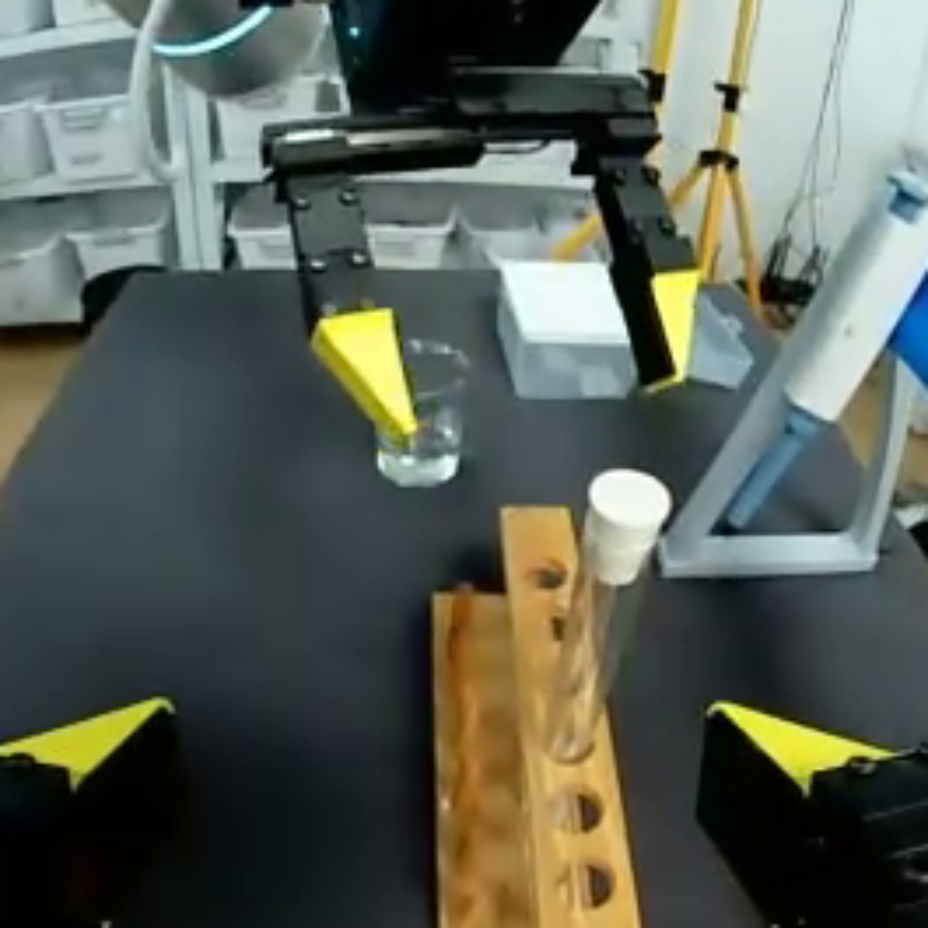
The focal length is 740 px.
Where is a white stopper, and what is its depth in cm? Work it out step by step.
Position in the image: (628, 509)
Edge pixels: (620, 581), (633, 470)
Size in the image = sqrt((633 - 620)**2 + (581 - 470)**2) = 112 px
Actual size ~ 3.1 cm
Distance = focal length * actual size / size in the image = 740 * 3.1 / 112 = 20.5 cm
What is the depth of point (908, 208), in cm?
25.7
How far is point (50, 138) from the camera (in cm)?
161.5
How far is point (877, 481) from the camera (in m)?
0.416
